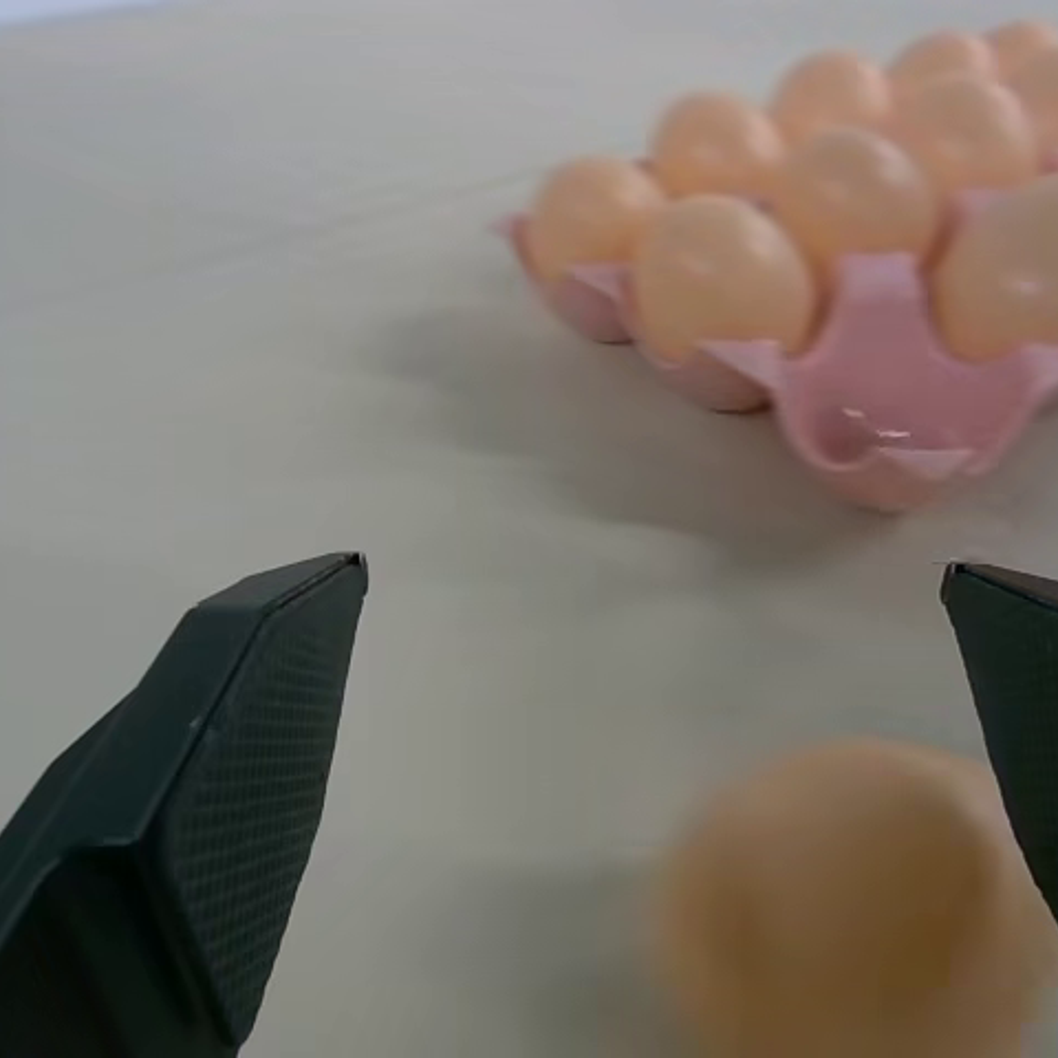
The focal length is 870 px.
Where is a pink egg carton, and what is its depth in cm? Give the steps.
Pixel: (893, 419)
Opposite edges: (901, 255), (902, 511)
Size in the image = sqrt((902 - 901)**2 + (511 - 255)**2) = 256 px
Actual size ~ 5.4 cm
Depth = focal length * actual size / size in the image = 870 * 5.4 / 256 = 18.4 cm
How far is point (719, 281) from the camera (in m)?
0.172
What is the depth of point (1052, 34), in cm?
25.0
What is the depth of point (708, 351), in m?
0.172
